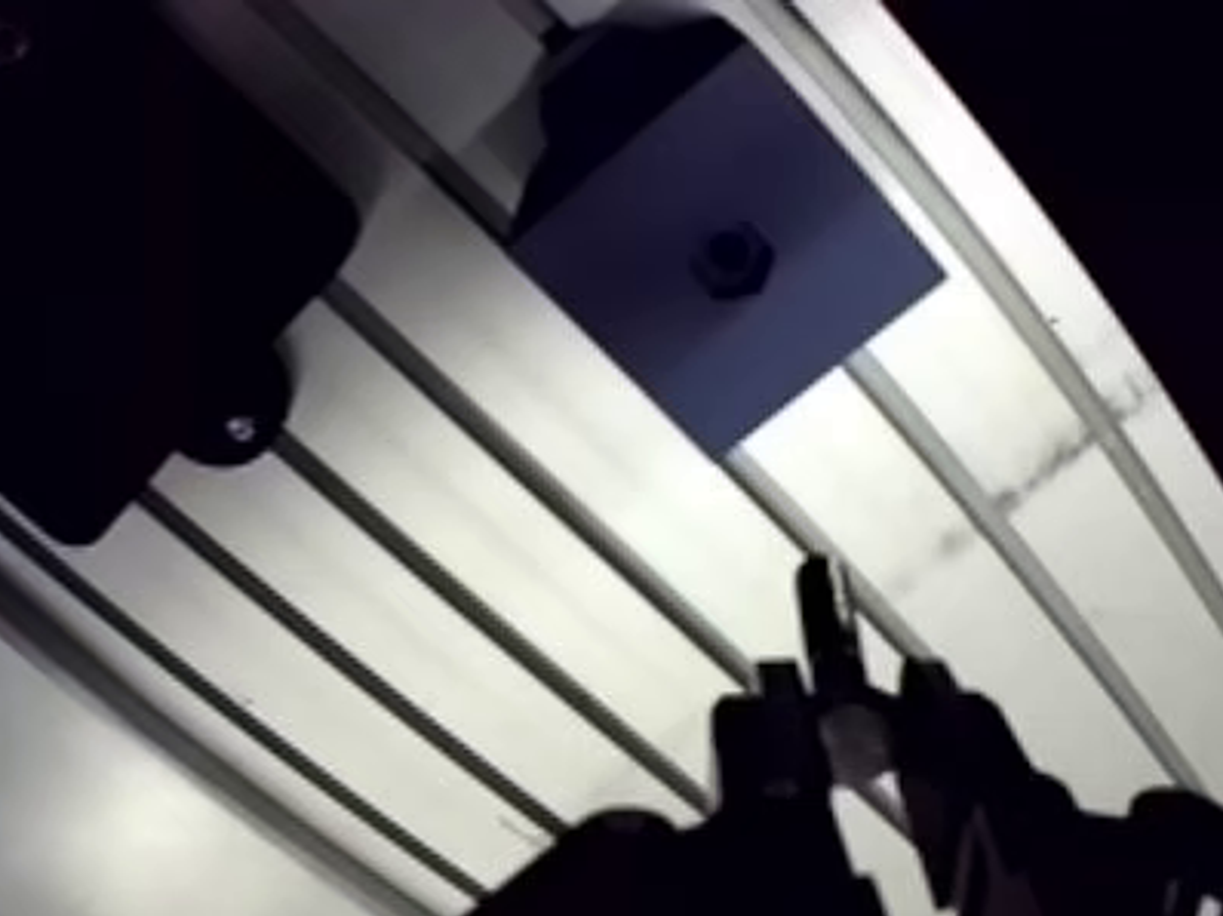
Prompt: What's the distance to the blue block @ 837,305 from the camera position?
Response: Approximately 27.0 centimetres

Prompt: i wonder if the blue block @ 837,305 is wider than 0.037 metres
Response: Yes

